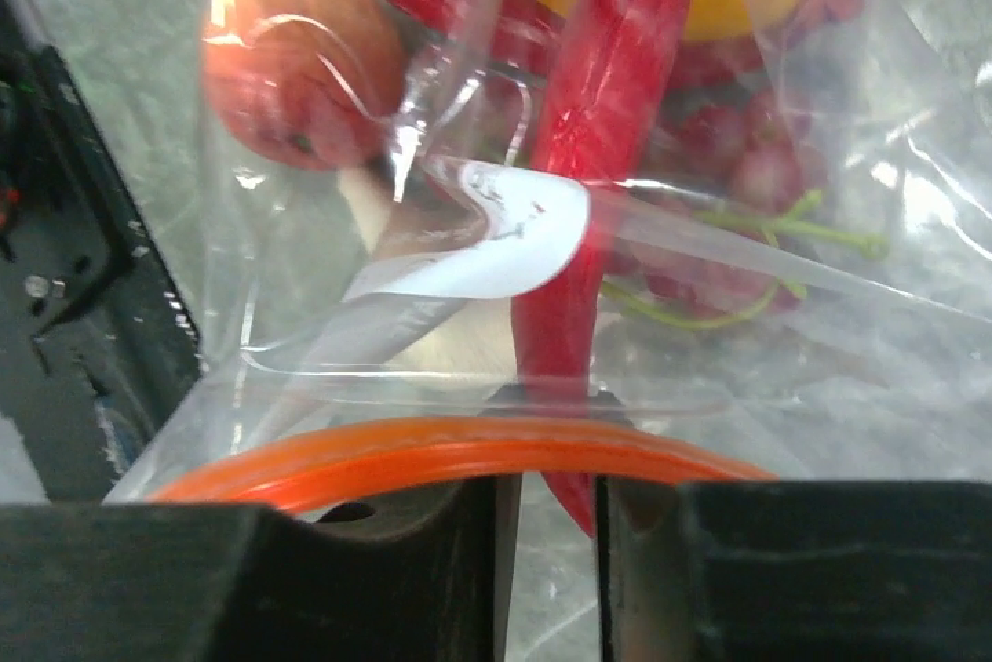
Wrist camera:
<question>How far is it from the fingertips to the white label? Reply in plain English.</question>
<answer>6 centimetres.</answer>
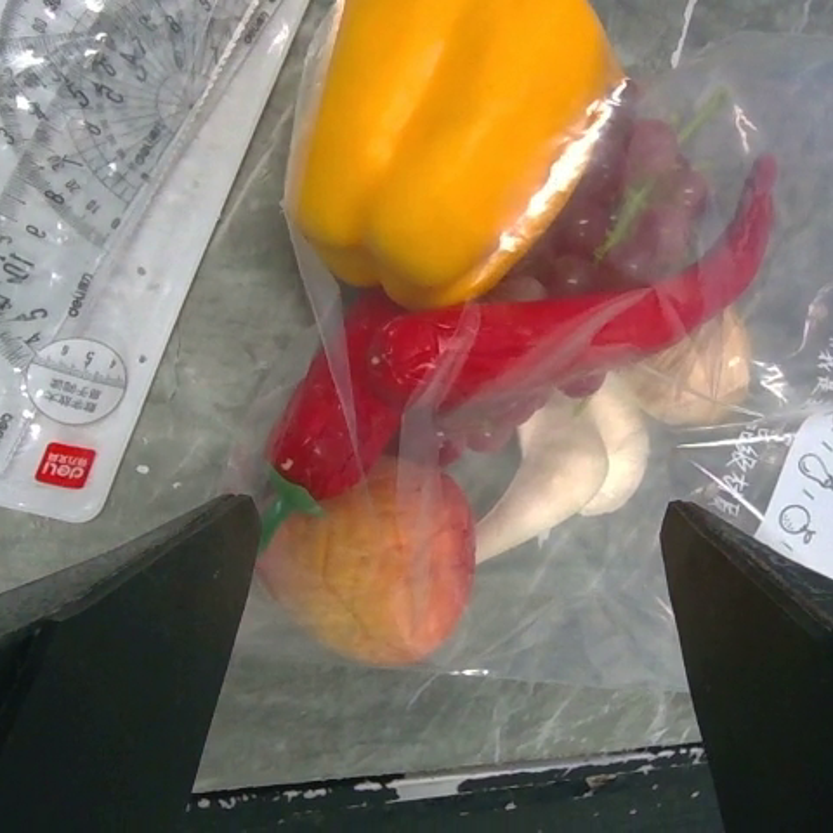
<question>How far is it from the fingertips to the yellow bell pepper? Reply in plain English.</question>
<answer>8 centimetres.</answer>
